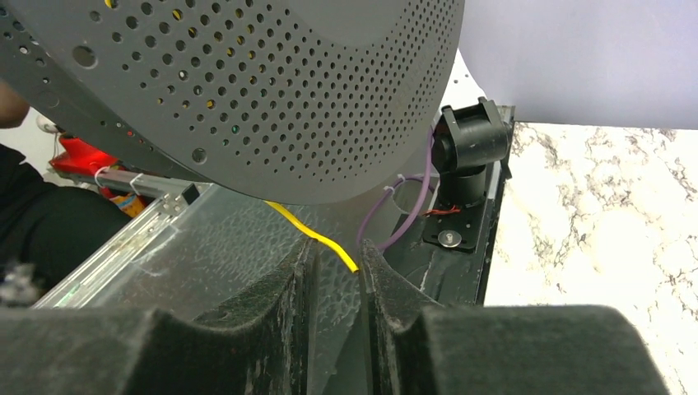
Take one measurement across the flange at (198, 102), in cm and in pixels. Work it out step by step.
Real size ≈ 15.0 cm
Opposite edges: (29, 102), (439, 102)
Size in pixels = 439 − 29 = 410 px
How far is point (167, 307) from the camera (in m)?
0.477
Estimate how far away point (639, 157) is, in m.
0.533
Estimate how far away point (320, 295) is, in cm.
44.5
